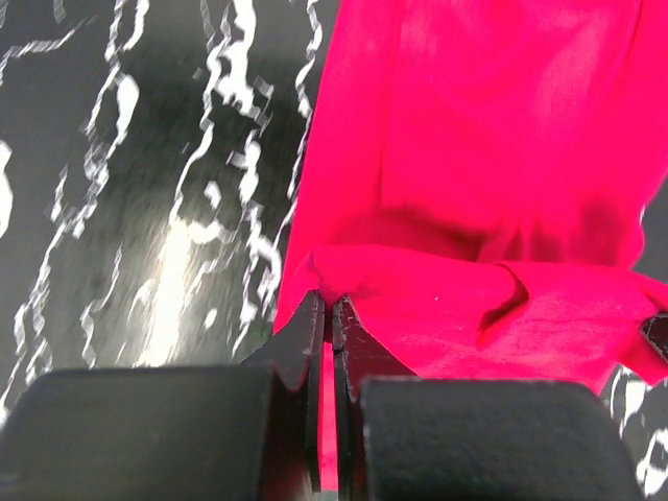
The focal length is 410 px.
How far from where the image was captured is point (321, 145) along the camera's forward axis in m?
0.215

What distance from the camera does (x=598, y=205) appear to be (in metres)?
0.229

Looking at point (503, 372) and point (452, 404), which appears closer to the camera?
point (452, 404)

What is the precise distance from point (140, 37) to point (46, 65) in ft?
0.160

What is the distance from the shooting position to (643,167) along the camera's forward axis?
0.228 meters

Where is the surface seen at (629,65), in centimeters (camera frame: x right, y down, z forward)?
(16.4, -10.5, 22.4)

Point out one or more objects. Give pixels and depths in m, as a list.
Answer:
- red cloth [480,157]: 0.222 m

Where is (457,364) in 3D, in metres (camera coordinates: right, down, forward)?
(0.063, 0.057, 0.211)

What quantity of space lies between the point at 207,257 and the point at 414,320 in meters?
0.115

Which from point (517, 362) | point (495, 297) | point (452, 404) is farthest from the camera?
point (517, 362)

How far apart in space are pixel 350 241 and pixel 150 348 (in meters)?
0.125

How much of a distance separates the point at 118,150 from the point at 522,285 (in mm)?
213

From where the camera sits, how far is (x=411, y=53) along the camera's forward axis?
0.213 m

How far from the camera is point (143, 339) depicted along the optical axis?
22.3 centimetres

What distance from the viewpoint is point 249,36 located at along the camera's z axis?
212 millimetres

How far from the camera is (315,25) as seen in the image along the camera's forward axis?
21.4 centimetres

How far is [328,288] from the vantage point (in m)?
0.154

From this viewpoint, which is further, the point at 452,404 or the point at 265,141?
the point at 265,141
